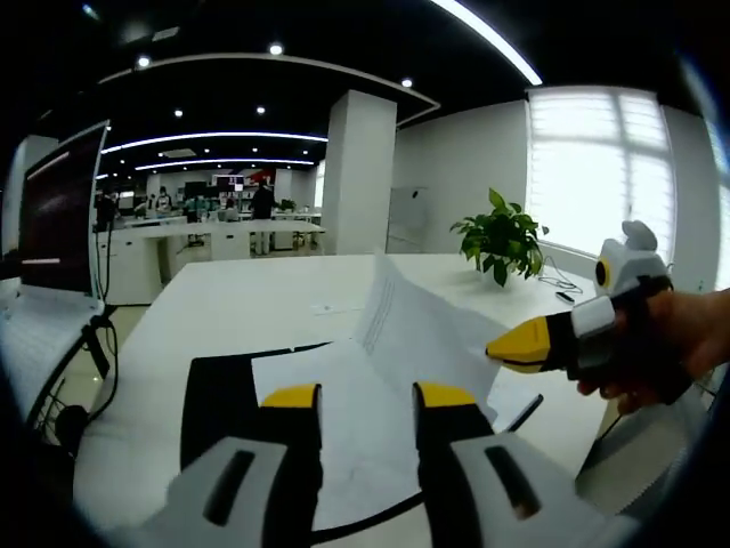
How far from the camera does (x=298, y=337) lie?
43.8 cm

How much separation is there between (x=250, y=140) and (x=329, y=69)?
3862 millimetres

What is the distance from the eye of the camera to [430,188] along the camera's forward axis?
3317mm

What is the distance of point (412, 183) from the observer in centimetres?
364.8

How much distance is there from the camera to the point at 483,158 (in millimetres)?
2486

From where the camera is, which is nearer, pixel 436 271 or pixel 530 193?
pixel 436 271

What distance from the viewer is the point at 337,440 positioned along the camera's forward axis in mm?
222

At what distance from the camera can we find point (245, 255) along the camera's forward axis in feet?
6.927

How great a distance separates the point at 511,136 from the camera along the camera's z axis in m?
2.079

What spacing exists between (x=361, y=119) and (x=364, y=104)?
0.785ft

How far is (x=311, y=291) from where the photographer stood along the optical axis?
2.239ft

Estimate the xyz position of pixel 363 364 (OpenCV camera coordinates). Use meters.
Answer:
(-0.007, 0.143, 0.361)

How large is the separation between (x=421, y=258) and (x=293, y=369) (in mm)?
1074

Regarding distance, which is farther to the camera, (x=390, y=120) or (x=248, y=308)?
(x=390, y=120)

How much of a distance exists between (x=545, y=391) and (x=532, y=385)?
0.098 feet

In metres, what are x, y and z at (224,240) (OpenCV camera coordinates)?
(-1.364, -0.320, 1.982)

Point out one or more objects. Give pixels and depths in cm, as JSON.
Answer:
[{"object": "flat sheets", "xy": [343, 424], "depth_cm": 24.7}]
